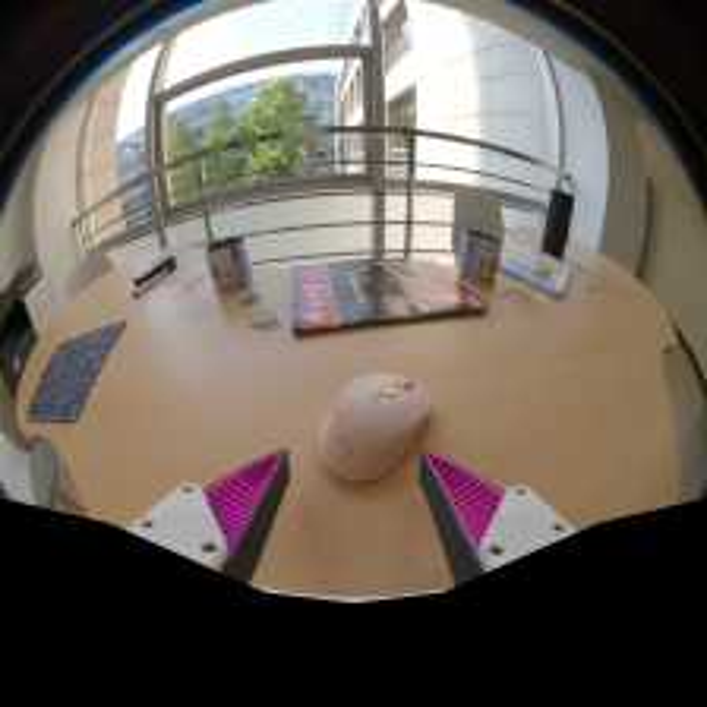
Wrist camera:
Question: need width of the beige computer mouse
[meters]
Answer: 0.064 metres.

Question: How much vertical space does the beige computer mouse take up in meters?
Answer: 0.039 metres.

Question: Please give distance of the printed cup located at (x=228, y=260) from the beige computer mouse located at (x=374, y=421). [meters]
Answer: 0.356 metres.

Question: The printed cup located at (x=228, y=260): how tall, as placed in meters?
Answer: 0.083 metres.

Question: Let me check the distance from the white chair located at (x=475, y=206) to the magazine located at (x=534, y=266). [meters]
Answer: 0.941 metres.

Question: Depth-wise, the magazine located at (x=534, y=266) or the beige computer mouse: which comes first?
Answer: The beige computer mouse.

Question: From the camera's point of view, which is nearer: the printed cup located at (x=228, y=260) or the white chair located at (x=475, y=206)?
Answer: The printed cup.

